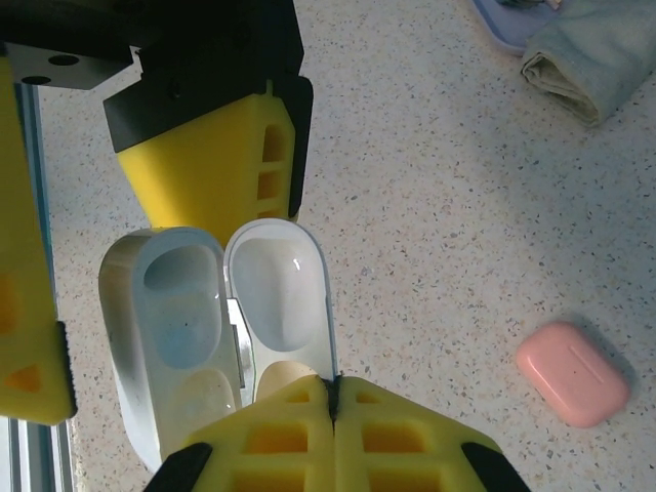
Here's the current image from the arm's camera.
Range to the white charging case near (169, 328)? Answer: about 0.088 meters
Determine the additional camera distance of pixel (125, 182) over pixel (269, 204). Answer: about 0.291 meters
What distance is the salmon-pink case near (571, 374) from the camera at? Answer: about 0.237 meters
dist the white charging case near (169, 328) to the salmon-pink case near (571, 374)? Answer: about 0.241 meters
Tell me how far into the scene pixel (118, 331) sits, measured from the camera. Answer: about 0.086 meters
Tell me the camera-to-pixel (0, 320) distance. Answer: about 0.061 meters
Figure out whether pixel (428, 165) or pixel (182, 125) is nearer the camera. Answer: pixel (182, 125)
